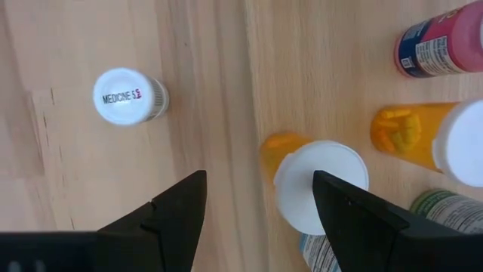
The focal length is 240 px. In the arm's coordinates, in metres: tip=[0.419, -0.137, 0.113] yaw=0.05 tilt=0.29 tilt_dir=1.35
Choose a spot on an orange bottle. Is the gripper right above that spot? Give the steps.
Orange bottle: at (301, 187)
Spot straight below the gripper: (242, 147)
Offset right in the picture ≈ 0.017 m
Offset up in the picture ≈ -0.005 m
Picture right, in the arm's axes = (cos(yaw), sin(yaw)) = (cos(0.05), sin(0.05)) = (0.999, 0.050)
Picture up, in the arm's axes = (-sin(yaw), cos(yaw)) = (-0.050, 0.999)
Move = offset right × picture right + offset up × picture up = 0.017 × (0.999, 0.050) + (-0.005) × (-0.050, 0.999) = (0.017, -0.004) m
New position = tip + move = (0.419, -0.137) + (0.017, -0.004) = (0.436, -0.141) m
Distance to move = √(0.017² + (-0.004)²) = 0.017 m
Lined up (within 0.02 m)? 0.017 < 0.02, so yes
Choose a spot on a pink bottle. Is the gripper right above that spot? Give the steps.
Pink bottle: at (437, 41)
Spot straight below the gripper: (242, 147)
Offset right in the picture ≈ 0.107 m
Offset up in the picture ≈ 0.071 m
Picture right, in the arm's axes = (cos(yaw), sin(yaw)) = (cos(0.05), sin(0.05)) = (0.999, 0.050)
Picture up, in the arm's axes = (-sin(yaw), cos(yaw)) = (-0.050, 0.999)
Move = offset right × picture right + offset up × picture up = 0.107 × (0.999, 0.050) + 0.071 × (-0.050, 0.999) = (0.103, 0.076) m
New position = tip + move = (0.419, -0.137) + (0.103, 0.076) = (0.522, -0.061) m
Distance to move = √(0.103² + 0.076²) = 0.128 m
Lined up (within 0.02 m)? 0.128 ≥ 0.02, so no
